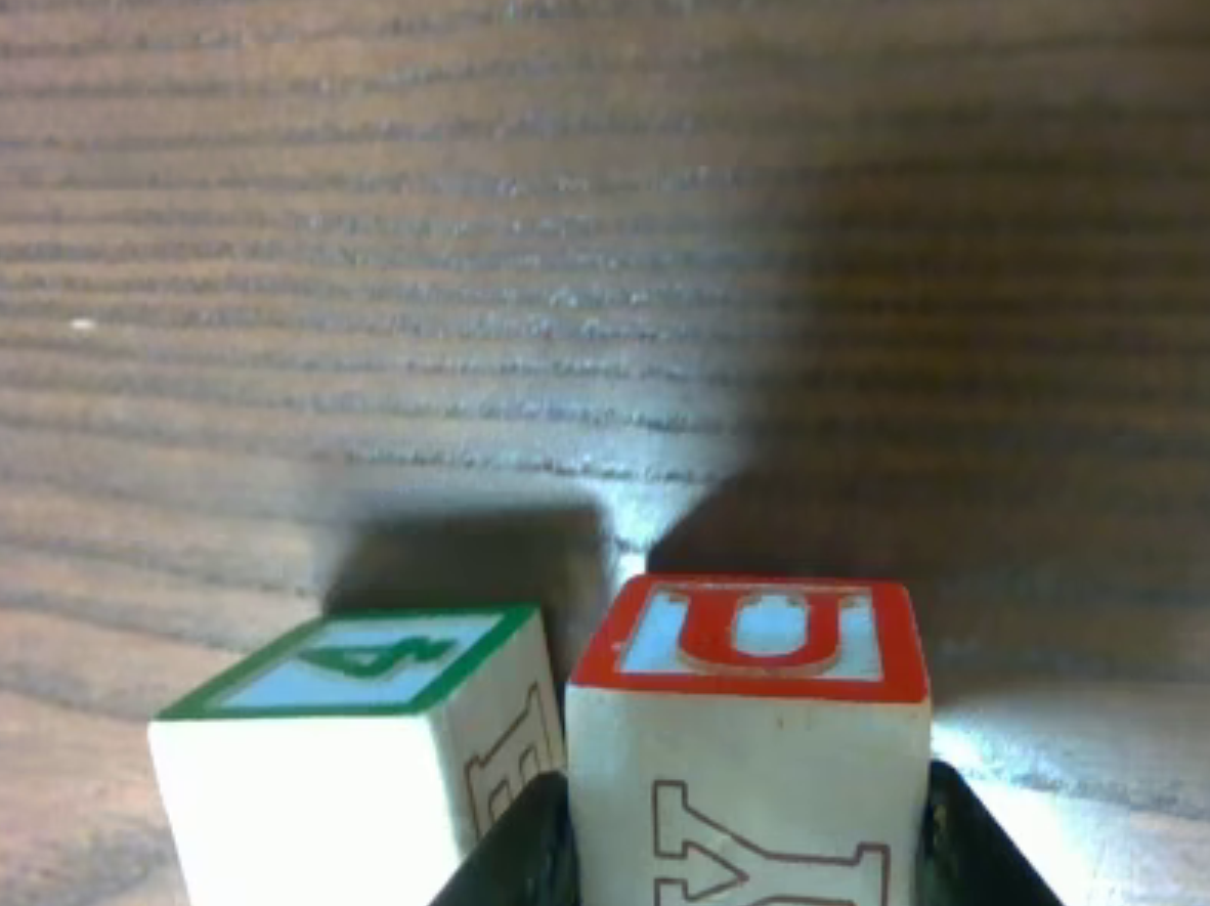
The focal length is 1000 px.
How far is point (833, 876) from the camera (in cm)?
8.4
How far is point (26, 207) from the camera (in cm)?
11.5
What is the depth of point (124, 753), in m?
0.13
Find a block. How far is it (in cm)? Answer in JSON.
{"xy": [747, 695], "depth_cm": 8.3}
